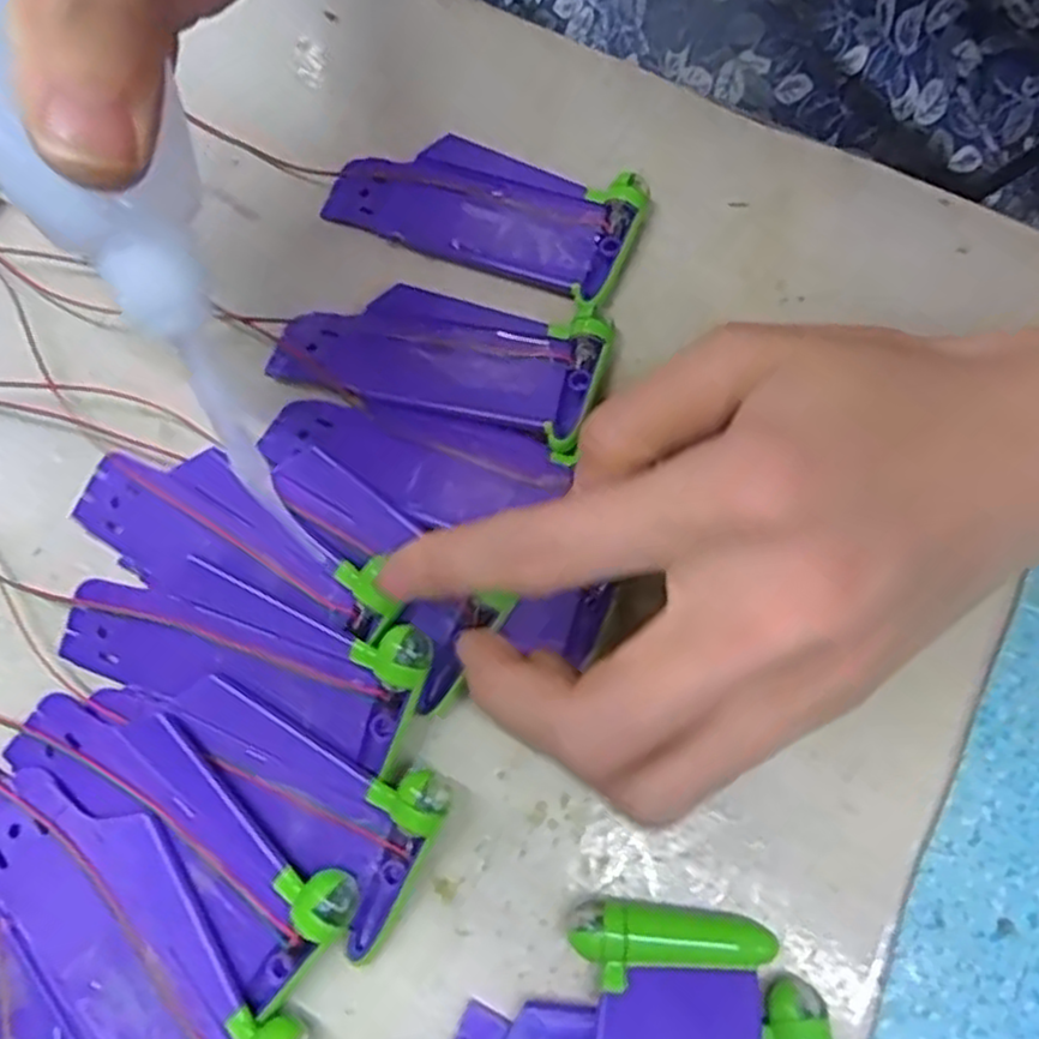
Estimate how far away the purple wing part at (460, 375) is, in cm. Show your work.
Edges: (291, 321), (591, 406)
Real size: about 8.6 cm
Apparent size = sqrt((591 - 291)^2 + (406 - 321)^2) = 312 px
Focal length: about 840 px
Depth = focal length * real size / apparent size = 840 * 8.6 / 312 = 23.2 cm
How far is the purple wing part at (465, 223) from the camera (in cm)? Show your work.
Edges: (349, 161), (627, 259)
Real size: about 8.7 cm
Apparent size = sqrt((627 - 349)^2 + (259 - 161)^2) = 295 px
Depth = focal length * real size / apparent size = 840 * 8.7 / 295 = 24.8 cm
